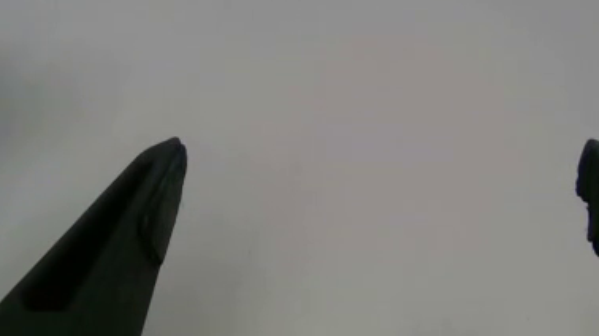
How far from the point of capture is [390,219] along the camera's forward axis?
348mm

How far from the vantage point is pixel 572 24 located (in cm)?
43.1

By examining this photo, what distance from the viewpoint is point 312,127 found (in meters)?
0.395

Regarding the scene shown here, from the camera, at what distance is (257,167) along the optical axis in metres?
0.381

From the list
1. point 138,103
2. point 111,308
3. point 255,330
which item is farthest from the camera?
point 138,103

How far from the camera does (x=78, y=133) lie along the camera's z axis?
0.414 metres

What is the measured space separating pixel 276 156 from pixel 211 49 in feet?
0.413

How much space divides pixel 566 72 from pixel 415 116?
133mm

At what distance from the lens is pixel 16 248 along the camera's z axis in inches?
14.52

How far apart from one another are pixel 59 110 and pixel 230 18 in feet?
0.527

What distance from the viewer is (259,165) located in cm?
38.1

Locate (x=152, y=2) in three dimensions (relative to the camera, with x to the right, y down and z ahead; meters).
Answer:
(-0.133, -0.153, 0.491)

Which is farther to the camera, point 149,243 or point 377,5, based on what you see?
point 377,5

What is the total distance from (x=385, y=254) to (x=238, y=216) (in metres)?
0.104

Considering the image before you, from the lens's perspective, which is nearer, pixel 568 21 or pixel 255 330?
pixel 255 330

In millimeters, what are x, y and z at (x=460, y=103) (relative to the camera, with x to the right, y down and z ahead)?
(126, -50, 395)

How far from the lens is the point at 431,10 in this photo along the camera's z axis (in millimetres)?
455

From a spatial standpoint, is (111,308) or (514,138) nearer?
(111,308)

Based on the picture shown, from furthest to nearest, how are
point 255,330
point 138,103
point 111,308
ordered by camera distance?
1. point 138,103
2. point 255,330
3. point 111,308

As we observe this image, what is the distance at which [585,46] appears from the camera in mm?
415

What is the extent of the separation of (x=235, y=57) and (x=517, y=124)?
0.767ft

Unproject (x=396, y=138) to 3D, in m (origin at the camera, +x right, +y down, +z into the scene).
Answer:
(0.073, -0.022, 0.383)

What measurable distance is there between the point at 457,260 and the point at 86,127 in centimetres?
29.4
